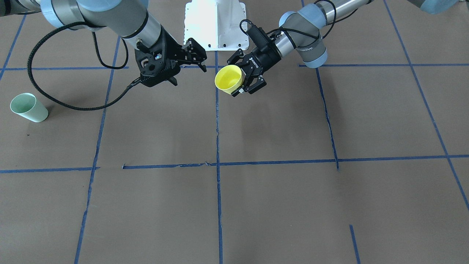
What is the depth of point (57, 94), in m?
0.92
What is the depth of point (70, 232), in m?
0.73
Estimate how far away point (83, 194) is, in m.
0.78
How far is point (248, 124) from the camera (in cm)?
90.1
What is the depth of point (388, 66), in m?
1.03
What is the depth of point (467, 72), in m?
1.05
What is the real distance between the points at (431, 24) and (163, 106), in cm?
123.7
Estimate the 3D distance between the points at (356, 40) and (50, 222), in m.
1.30
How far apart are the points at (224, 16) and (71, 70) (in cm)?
61.8
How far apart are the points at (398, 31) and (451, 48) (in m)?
0.23
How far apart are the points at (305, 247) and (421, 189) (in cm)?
44.1
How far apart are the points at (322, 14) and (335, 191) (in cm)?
53.0
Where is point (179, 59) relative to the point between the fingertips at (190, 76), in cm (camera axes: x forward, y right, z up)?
-8.8, -0.9, 1.9
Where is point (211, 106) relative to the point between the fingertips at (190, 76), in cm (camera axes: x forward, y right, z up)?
23.7, 3.4, -5.7
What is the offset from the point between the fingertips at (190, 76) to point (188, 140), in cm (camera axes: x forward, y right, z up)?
18.1, -4.0, -18.0
